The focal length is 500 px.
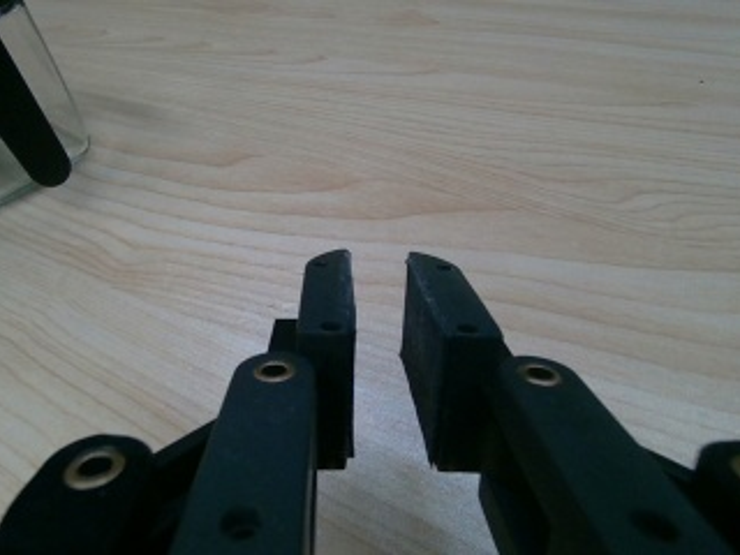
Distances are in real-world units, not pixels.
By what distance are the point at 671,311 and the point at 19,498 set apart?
16.6cm

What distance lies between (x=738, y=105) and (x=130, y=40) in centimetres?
34.0

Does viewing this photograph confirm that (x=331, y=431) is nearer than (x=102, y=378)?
Yes

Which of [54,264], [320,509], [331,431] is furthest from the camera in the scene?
[54,264]

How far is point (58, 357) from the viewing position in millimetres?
153

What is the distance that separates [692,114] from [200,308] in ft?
0.727

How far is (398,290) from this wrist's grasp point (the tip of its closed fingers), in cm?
5.4

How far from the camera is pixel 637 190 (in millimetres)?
194

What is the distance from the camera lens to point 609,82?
0.248 meters

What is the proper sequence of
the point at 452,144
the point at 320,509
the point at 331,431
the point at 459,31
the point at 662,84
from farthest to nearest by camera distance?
the point at 459,31, the point at 662,84, the point at 452,144, the point at 320,509, the point at 331,431

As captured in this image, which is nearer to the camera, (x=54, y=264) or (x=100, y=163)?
(x=54, y=264)

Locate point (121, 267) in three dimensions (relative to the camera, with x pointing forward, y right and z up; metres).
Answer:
(0.179, -0.092, 0.004)

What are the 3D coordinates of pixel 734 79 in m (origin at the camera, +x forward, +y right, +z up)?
(0.245, 0.169, 0.092)

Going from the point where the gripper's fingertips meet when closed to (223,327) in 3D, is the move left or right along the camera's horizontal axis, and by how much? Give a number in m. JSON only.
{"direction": "left", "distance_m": 0.049}

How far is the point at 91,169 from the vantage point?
222mm

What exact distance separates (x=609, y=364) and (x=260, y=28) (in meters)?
0.287

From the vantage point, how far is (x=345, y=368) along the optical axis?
2.99 inches

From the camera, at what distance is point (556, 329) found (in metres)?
0.154

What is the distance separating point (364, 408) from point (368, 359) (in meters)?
0.016

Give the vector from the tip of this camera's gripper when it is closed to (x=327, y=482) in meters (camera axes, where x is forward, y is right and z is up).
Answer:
(0.013, -0.012, -0.045)

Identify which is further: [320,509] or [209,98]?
[209,98]

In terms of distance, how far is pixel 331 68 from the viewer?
274 mm

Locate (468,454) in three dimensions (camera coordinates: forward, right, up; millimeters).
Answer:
(81, 15, -28)

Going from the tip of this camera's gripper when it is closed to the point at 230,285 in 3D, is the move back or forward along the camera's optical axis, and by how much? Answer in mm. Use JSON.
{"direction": "forward", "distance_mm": 58}

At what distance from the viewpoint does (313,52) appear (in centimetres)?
29.0

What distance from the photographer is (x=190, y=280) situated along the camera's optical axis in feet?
0.567

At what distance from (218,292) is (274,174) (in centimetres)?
6.6
